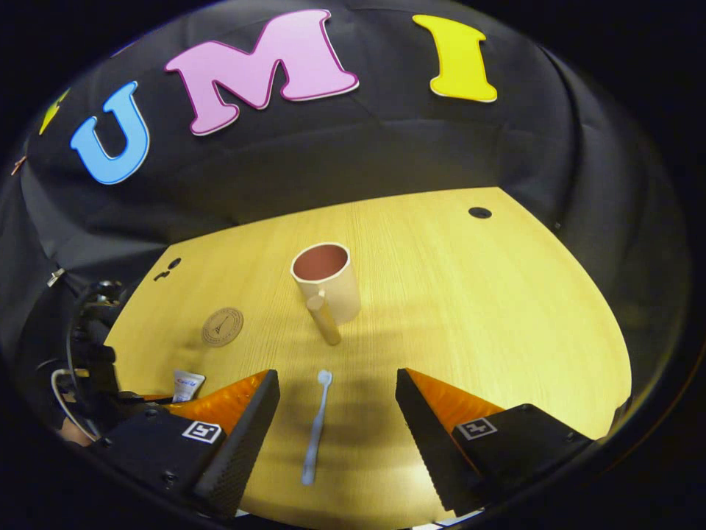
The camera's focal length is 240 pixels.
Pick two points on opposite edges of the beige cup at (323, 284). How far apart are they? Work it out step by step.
Actual span ≈ 6.5 cm
Edge pixels: (300, 290), (355, 278)
Span in pixels = √((355 − 300)² + (290 − 278)²) = 56 px
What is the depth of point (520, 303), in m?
0.252
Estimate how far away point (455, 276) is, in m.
0.327
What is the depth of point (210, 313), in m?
0.405
